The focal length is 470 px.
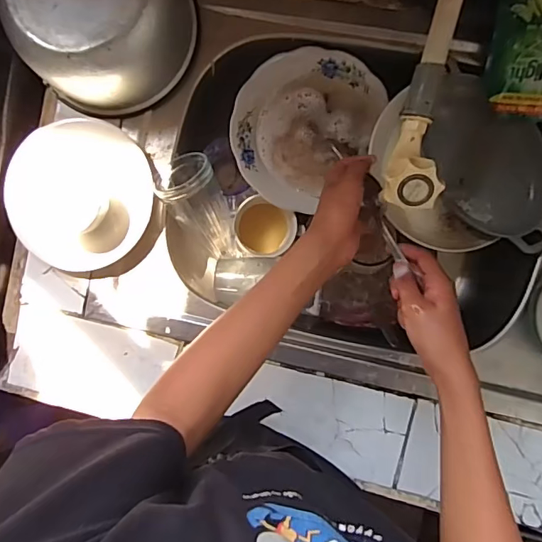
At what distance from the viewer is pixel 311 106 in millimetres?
638

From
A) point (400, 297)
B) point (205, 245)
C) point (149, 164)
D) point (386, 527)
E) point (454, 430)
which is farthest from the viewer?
point (205, 245)

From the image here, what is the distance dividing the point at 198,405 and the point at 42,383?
13.60 inches

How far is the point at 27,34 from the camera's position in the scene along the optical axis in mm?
476

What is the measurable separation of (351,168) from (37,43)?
368 mm

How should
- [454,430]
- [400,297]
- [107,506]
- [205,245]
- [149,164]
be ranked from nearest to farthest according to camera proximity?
[107,506] < [454,430] < [400,297] < [149,164] < [205,245]

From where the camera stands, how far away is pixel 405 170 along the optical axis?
17.62 inches

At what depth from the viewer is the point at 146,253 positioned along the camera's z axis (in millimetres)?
617

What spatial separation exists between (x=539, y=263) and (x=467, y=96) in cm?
22.4

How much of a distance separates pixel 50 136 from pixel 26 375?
33.3cm

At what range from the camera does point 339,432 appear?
24.97 inches

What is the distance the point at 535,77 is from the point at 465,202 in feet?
0.516

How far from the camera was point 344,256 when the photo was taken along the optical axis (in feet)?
1.707

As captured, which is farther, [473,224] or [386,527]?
[473,224]

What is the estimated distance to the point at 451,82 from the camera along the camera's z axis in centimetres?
62.9

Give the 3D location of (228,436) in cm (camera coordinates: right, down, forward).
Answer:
(-4.9, 17.4, 50.5)

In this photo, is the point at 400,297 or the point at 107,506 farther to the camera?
the point at 400,297

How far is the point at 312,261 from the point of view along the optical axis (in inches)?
19.05

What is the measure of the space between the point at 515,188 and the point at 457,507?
0.391m

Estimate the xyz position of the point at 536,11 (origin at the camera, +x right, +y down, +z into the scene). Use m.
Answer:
(0.289, -0.293, 0.579)

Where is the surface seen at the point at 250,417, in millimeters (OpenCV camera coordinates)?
(-28, 165, 544)

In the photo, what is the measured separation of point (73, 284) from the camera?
61.7cm
